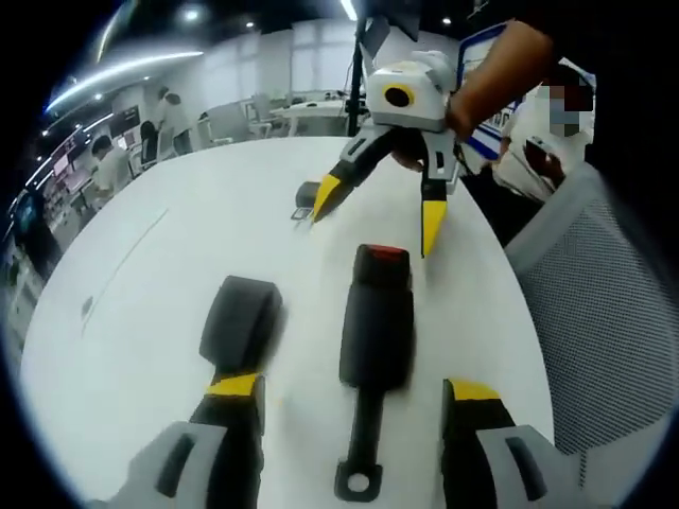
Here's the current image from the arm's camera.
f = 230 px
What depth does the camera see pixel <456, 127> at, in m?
0.187
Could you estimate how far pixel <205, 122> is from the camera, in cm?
245.7
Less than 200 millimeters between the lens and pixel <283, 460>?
Yes
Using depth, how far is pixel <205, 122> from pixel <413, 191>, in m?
3.978
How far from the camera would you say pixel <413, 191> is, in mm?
355
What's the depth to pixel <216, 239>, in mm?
253
